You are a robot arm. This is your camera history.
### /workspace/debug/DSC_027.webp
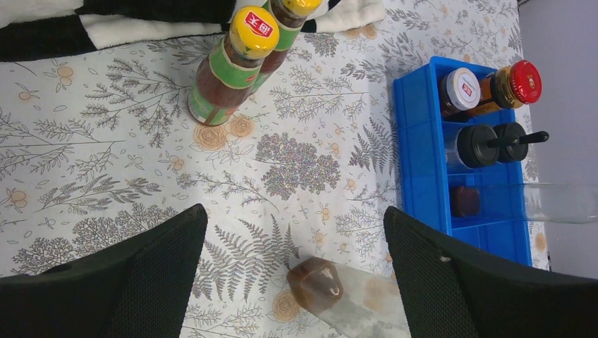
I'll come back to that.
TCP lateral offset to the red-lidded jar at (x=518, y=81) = 12.3 inches right
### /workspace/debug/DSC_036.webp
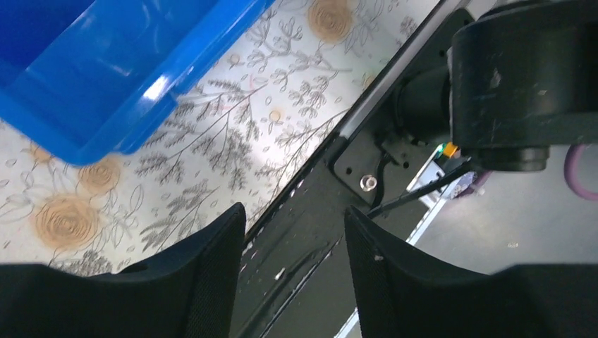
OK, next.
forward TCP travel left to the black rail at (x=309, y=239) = 1.7 inches
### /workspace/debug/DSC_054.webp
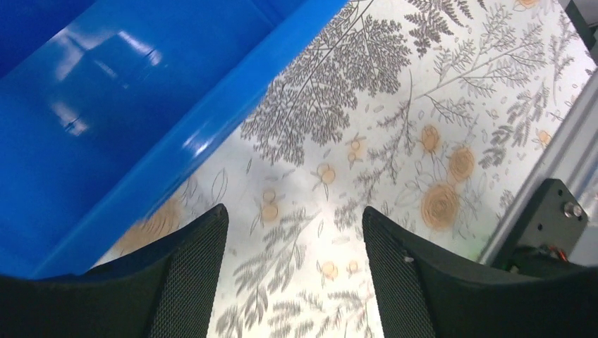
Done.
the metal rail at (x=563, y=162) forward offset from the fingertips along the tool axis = 4.6 inches
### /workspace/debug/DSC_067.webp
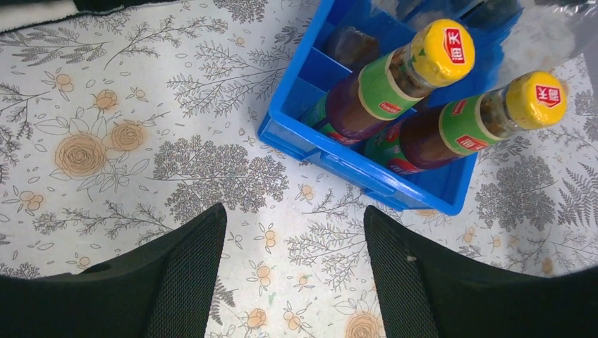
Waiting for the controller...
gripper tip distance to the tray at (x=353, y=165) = 4.4 inches
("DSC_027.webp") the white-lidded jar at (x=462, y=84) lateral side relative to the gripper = right
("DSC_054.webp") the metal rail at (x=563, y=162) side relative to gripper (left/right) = right
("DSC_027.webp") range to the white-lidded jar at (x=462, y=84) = 17.0 inches
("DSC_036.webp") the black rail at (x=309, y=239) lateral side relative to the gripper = right
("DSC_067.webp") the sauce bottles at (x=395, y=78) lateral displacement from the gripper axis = 2.4 inches right
